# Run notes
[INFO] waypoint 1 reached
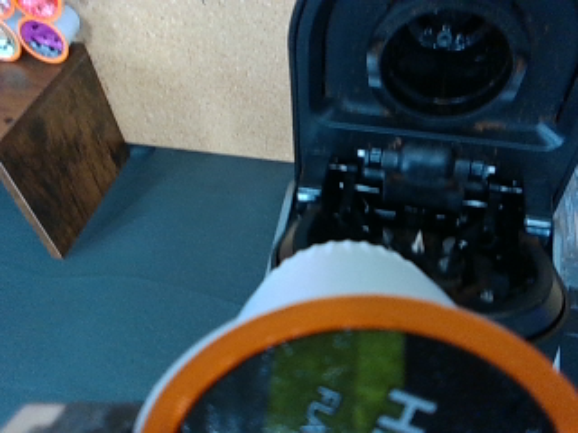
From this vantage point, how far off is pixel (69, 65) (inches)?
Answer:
22.3
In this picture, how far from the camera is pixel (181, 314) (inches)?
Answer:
20.4
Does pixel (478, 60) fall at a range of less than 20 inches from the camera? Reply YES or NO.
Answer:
YES
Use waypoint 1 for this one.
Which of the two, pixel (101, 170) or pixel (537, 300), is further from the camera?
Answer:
pixel (101, 170)
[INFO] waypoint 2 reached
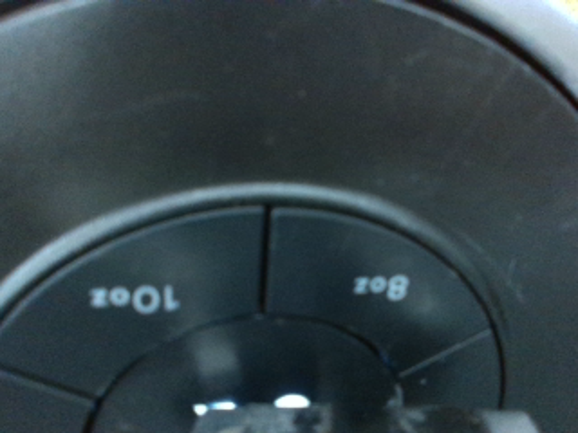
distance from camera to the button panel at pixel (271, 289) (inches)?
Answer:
2.3
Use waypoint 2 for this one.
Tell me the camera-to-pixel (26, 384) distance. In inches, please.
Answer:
2.3
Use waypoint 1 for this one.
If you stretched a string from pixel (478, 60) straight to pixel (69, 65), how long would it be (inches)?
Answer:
18.3
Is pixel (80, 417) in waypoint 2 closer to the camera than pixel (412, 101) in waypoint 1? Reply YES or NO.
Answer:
YES
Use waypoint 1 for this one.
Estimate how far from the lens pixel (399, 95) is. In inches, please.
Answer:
8.9
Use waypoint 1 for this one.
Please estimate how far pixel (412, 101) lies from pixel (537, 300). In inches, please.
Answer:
3.7
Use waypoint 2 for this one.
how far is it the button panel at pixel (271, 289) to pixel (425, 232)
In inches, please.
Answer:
0.7
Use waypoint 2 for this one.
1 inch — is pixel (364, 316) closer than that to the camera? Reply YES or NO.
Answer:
NO
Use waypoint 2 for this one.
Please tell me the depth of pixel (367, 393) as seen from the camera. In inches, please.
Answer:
2.7
